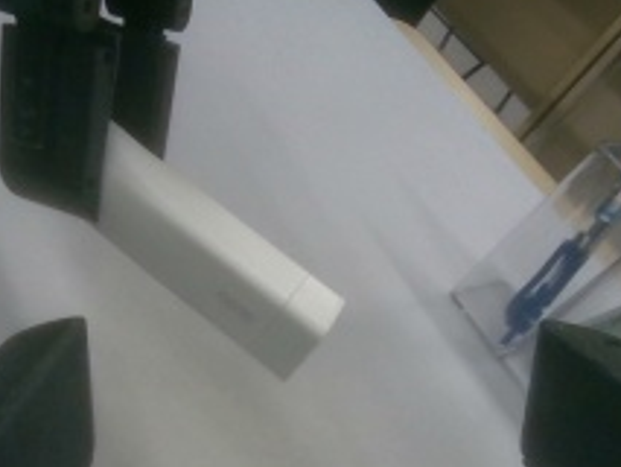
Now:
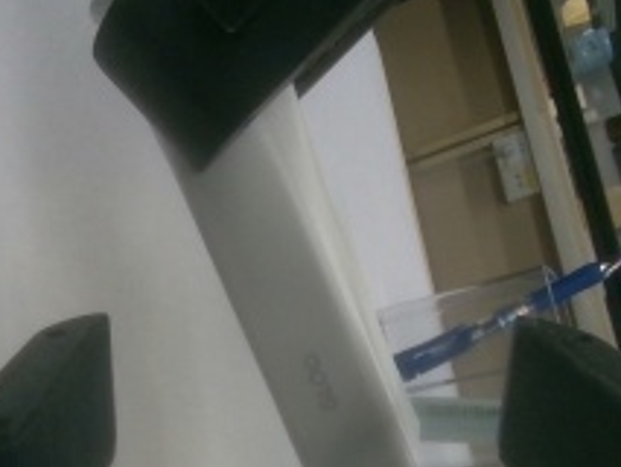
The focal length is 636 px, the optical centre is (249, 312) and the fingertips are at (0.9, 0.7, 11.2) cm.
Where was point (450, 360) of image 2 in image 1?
[569, 281]
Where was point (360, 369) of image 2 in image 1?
[259, 292]
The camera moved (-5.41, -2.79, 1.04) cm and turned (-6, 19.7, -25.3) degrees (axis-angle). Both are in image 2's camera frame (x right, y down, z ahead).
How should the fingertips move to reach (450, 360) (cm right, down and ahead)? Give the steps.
Same point in image 1: (569, 281)
Lens distortion: small
Without the rotation = (569, 281) rotated by (6, -19.7, 25.3) degrees = (332, 303)
Parallax in x = 332 - 450 = -118 px
Pixels from centre = 332 - 249 = 83 px
Depth = (focal length · move right - pixels from centre · move ahead) / parallax = (636 · (-5.41) - 83 · 1.04) / (-118) = (-3440.76 - 86.32) / (-118) = -3527.08 / (-118) = 29.9 cm
Right of the camera = (x - centre x) · depth / focal length = (450 - 249) · 29.9 / 636 = 9.4 cm
Down from the camera = (y - centre y) · depth / focal length = (360 - 312) · 29.9 / 636 = 2.3 cm
From the fingertips = (right, down, depth) - fingertips = (9.4, 2.3, 29.9) - (0.9, 0.7, 11.2) = (8.5, 1.6, 18.7) cm
Between the fingers? no
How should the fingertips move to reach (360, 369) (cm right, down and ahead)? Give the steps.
Same point in image 1: (259, 292)
Lens distortion: small
Without the rotation = (259, 292) rotated by (6, -19.7, 25.3) degrees = (63, 180)
Parallax in x = 63 - 360 = -297 px
Pixels from centre = 63 - 249 = -186 px
Depth = (focal length · move right - pixels from centre · move ahead) / parallax = (636 · (-5.41) - (-186) · 1.04) / (-297) = (-3440.76 - (-193.44)) / (-297) = -3247.32 / (-297) = 10.9 cm
Right of the camera = (x - centre x) · depth / focal length = (360 - 249) · 10.9 / 636 = 1.9 cm
Down from the camera = (y - centre y) · depth / focal length = (369 - 312) · 10.9 / 636 = 1.0 cm
From the fingertips = (right, down, depth) - fingertips = (1.9, 1.0, 10.9) - (0.9, 0.7, 11.2) = (1.0, 0.3, -0.3) cm
Between the fingers? yes
